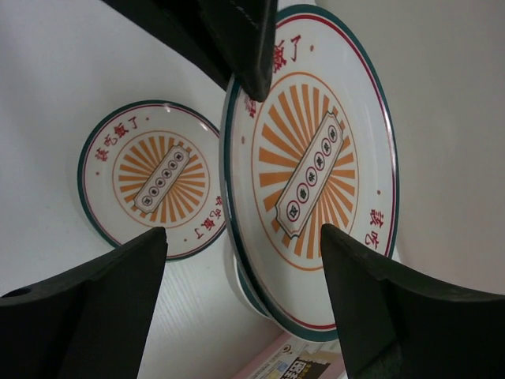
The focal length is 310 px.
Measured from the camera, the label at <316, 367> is 12.9 inches away.
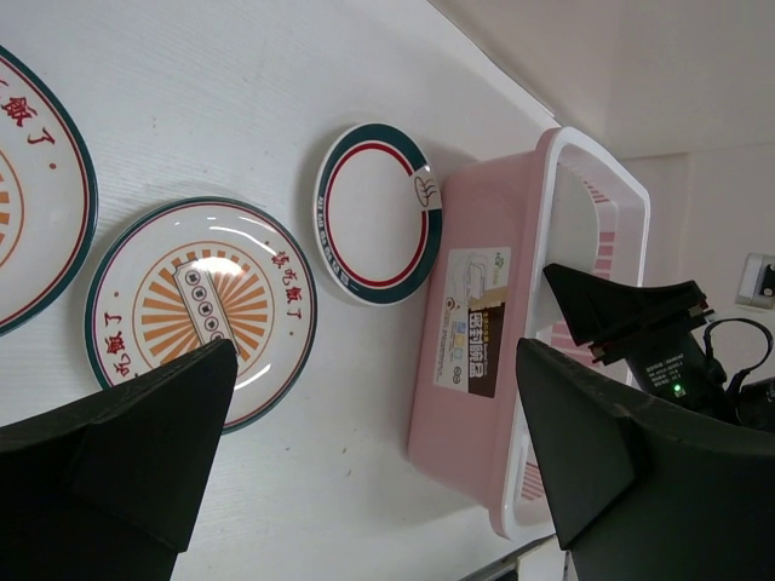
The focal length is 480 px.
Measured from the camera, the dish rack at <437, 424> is 19.8 inches away.
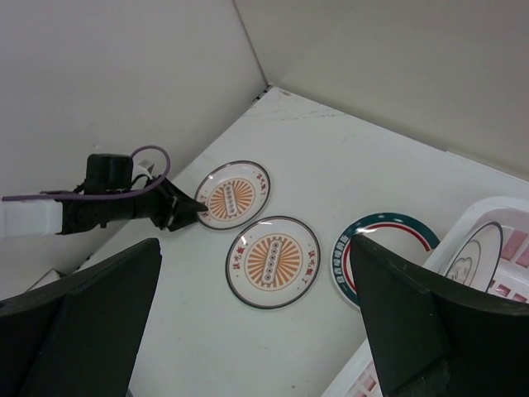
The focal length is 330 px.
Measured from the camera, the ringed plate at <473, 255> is 15.5 inches away.
